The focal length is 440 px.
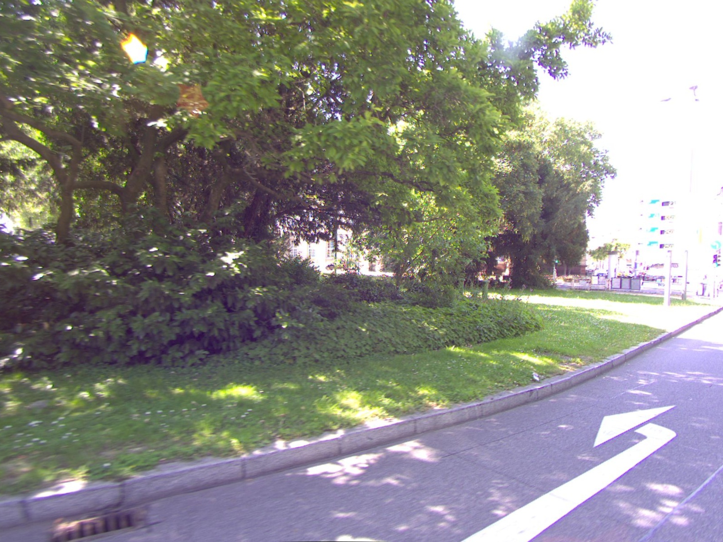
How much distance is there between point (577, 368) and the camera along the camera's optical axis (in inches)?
268

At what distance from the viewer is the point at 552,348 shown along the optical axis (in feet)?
26.6

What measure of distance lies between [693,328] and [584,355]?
27.4ft

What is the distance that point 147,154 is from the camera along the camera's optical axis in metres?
7.87

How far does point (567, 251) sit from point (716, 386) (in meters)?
22.9

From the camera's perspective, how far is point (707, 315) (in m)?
17.8

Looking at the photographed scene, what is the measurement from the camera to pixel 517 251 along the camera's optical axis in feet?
92.8

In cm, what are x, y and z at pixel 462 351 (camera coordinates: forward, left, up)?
(692, -154, -119)

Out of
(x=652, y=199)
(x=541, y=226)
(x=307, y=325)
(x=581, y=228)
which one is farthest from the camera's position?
(x=581, y=228)

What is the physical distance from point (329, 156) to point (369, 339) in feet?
9.37

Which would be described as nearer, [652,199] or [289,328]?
[289,328]

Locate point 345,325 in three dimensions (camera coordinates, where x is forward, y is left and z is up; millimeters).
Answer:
(6737, 258, -796)

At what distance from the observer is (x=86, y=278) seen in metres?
4.87

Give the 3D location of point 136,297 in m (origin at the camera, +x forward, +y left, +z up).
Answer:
(5.22, 2.72, -0.31)

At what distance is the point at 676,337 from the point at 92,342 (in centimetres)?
1286

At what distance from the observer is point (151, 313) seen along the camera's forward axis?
16.0 ft

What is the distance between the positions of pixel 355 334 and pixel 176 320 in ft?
8.33

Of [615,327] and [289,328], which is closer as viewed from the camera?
[289,328]

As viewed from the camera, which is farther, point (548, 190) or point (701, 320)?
point (548, 190)

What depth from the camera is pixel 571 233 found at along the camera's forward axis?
30.9 m

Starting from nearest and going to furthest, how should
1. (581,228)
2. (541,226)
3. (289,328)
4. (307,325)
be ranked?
(289,328) → (307,325) → (541,226) → (581,228)

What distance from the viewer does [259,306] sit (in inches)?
250

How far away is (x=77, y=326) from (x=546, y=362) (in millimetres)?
6304
